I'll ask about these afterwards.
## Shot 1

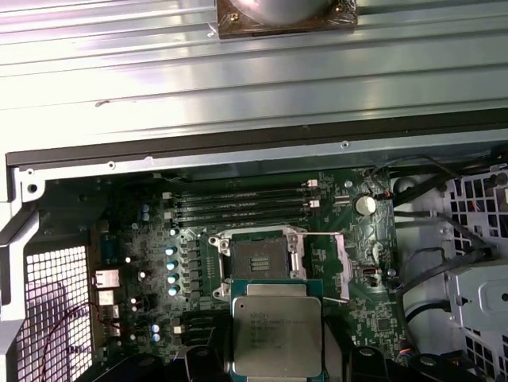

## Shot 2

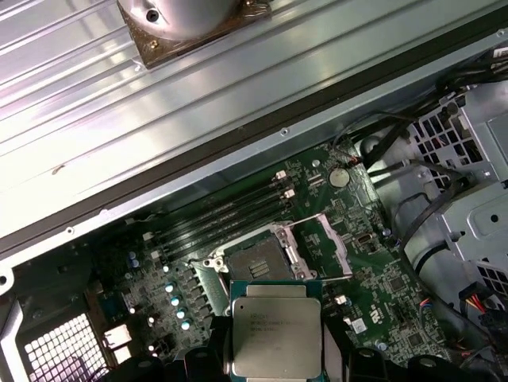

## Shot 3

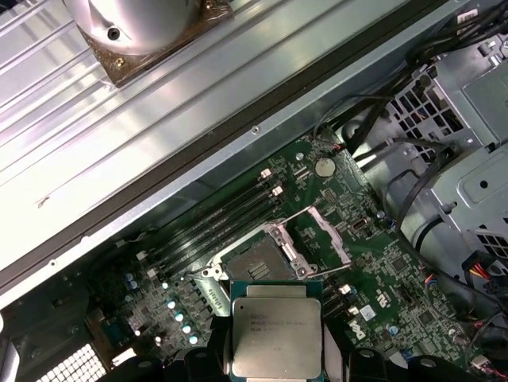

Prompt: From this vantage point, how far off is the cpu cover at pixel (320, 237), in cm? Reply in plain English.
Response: The cpu cover at pixel (320, 237) lies at roughly 32.0 cm from the camera.

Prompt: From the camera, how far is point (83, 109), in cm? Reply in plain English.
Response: The photo places point (83, 109) at a depth of 36.6 cm.

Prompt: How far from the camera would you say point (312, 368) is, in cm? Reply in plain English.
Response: The distance from the camera to point (312, 368) is 14.1 cm.

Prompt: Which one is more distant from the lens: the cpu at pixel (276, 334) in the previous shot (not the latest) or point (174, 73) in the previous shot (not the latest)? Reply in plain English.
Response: Given the cpu at pixel (276, 334) in the previous shot (not the latest) and point (174, 73) in the previous shot (not the latest), the farther one from the lens is point (174, 73) in the previous shot (not the latest).

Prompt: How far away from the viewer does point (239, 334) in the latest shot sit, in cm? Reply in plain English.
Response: The camera is separated from point (239, 334) in the latest shot by 14.3 cm.

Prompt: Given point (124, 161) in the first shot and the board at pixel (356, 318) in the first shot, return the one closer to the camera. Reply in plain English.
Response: For point (124, 161) in the first shot versus the board at pixel (356, 318) in the first shot, closer to the camera is point (124, 161) in the first shot.

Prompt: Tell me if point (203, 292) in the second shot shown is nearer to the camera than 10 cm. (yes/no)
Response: no

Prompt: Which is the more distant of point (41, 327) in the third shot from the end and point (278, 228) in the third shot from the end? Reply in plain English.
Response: Of point (41, 327) in the third shot from the end and point (278, 228) in the third shot from the end, the one farther from the camera is point (278, 228) in the third shot from the end.

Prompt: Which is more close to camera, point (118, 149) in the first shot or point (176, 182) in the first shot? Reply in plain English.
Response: Checking point (118, 149) in the first shot against point (176, 182) in the first shot, the one with less depth is point (118, 149) in the first shot.

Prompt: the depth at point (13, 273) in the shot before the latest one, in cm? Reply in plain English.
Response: The camera is separated from point (13, 273) in the shot before the latest one by 18.6 cm.

